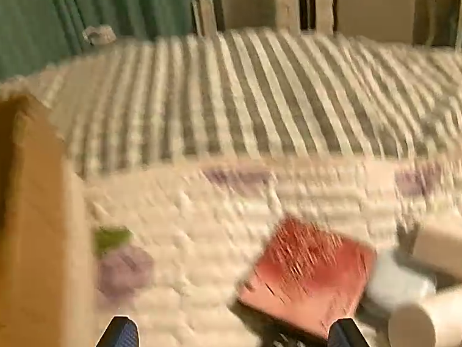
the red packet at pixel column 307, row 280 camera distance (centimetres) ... 22
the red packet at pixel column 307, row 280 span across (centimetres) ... 7
